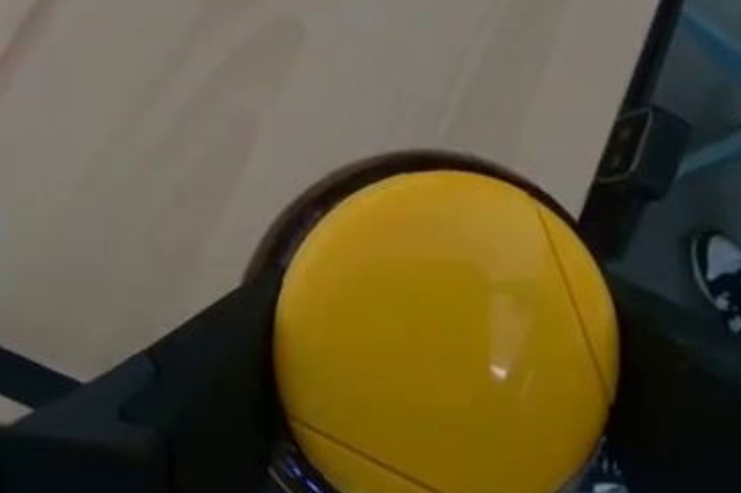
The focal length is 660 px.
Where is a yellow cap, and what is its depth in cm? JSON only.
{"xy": [446, 326], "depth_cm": 8.5}
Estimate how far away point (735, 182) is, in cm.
131.0
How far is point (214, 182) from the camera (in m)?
0.228
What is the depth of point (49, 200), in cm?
21.8
